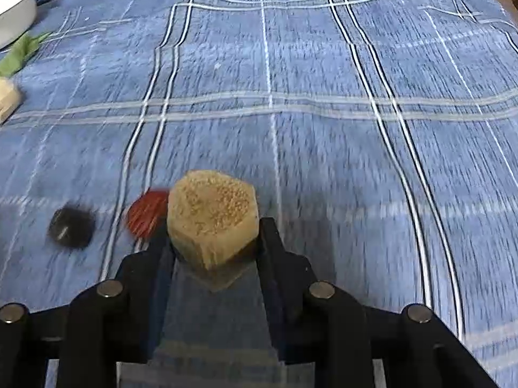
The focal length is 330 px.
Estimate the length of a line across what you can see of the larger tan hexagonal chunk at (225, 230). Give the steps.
Physical size ~ 2.8 cm
Opposite edges: (166, 226), (258, 233)
Size in the image = sqrt((258 - 166)**2 + (233 - 226)**2) = 92 px
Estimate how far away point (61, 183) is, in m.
0.177
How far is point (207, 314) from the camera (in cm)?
12.1
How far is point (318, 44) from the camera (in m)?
0.226
